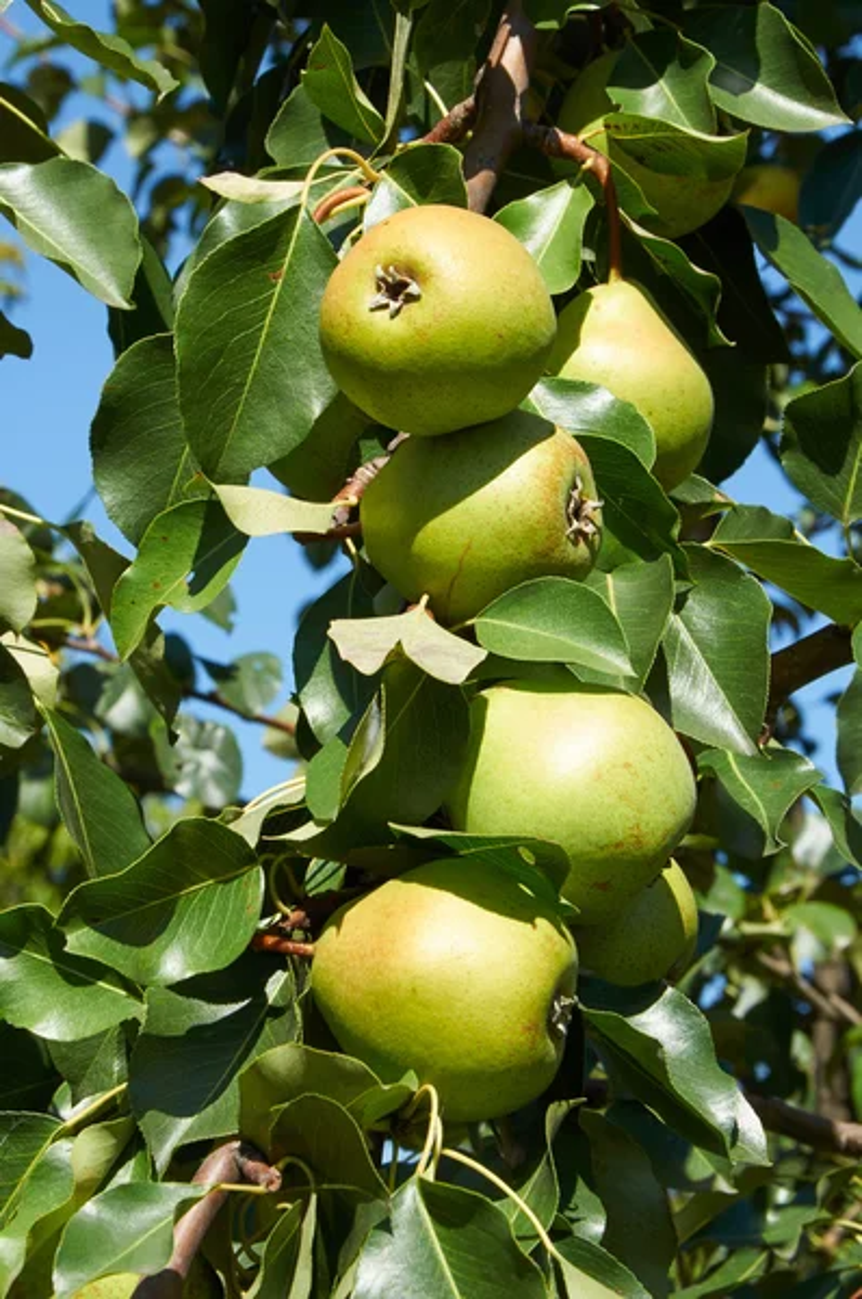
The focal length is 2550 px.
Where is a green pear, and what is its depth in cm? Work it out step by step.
Location: (451, 986)
Edges: (336, 914), (562, 1053)
Apparent span = sqrt((562 - 336)**2 + (1053 - 914)**2) = 265 px
True span ~ 7.0 cm
Distance = focal length * true span / apparent span = 2550 * 7.0 / 265 = 67.4 cm
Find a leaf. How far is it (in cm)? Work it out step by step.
Location: (254, 345)
Edges: (228, 481), (280, 213)
Apparent span = sqrt((280 - 228)**2 + (481 - 213)**2) = 273 px
True span ~ 8.0 cm
Distance = focal length * true span / apparent span = 2550 * 8.0 / 273 = 74.7 cm
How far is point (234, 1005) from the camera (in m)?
0.731
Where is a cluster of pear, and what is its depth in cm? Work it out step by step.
Location: (527, 732)
Edges: (494, 226), (514, 1103)
Apparent span = sqrt((514 - 494)**2 + (1103 - 226)**2) = 877 px
True span ~ 24.0 cm
Distance = focal length * true span / apparent span = 2550 * 24.0 / 877 = 69.8 cm
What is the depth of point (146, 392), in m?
0.781
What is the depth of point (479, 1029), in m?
0.666
